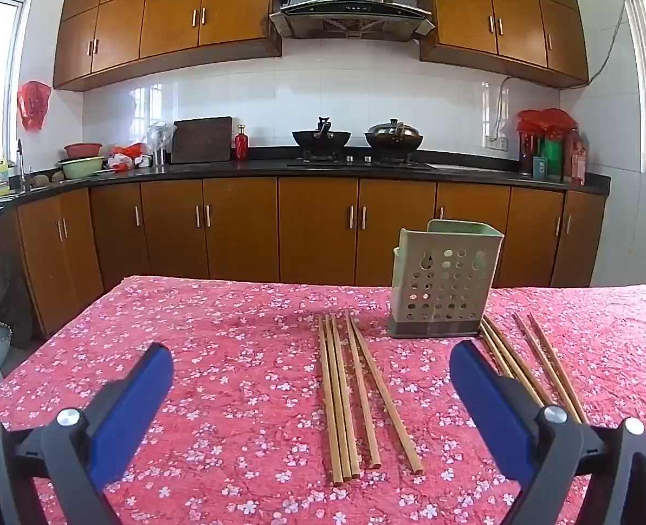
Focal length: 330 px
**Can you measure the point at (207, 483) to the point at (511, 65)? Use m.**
~2.253 m

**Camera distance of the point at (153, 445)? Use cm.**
~22.6 cm

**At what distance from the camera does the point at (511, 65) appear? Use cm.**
~151.4 cm

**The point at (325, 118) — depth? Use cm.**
~151.7 cm

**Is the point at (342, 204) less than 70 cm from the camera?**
No

